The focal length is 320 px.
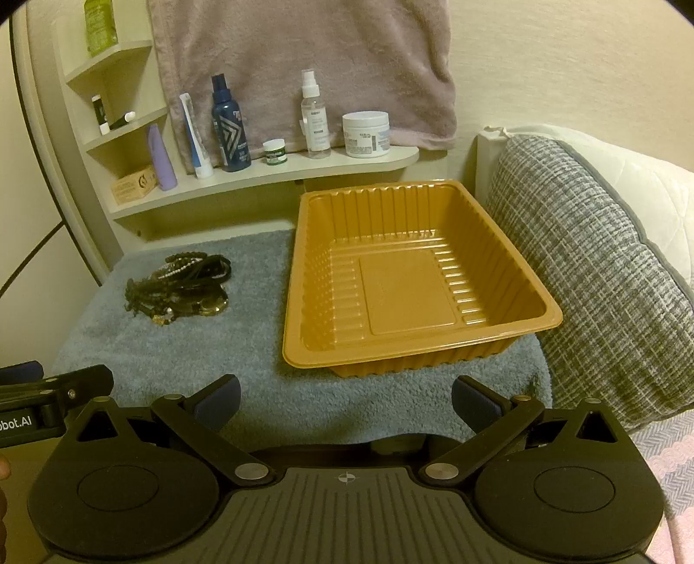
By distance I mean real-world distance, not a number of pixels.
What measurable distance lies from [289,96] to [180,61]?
0.182 meters

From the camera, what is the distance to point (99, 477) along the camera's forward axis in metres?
0.043

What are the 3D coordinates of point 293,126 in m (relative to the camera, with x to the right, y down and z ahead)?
(-0.079, -0.251, 0.421)

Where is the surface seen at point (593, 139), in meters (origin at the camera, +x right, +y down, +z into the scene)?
(0.374, -0.242, 0.342)

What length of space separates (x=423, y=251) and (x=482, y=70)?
32.5cm

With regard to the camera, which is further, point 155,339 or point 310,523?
point 155,339

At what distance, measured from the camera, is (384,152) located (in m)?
0.402

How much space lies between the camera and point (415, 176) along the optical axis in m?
0.492

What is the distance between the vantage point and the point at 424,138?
430mm

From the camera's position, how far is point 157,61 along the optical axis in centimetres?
33.2

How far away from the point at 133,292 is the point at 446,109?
508 millimetres

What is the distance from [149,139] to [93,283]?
0.365 meters

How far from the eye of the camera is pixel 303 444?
234 mm

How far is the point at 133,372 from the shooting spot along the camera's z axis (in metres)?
0.291

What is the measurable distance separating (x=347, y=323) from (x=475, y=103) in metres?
0.414

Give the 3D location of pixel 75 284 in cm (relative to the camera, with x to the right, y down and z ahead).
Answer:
(-55.3, -2.9, 48.7)

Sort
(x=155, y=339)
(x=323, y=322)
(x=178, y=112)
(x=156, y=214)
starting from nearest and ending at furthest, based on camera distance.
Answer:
(x=323, y=322), (x=155, y=339), (x=178, y=112), (x=156, y=214)

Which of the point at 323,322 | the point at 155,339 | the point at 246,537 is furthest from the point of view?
the point at 155,339

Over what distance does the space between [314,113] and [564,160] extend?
313 millimetres

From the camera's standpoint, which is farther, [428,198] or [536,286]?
[428,198]

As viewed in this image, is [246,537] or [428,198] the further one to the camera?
[428,198]

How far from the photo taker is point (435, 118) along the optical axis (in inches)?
16.03

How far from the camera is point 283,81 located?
374mm
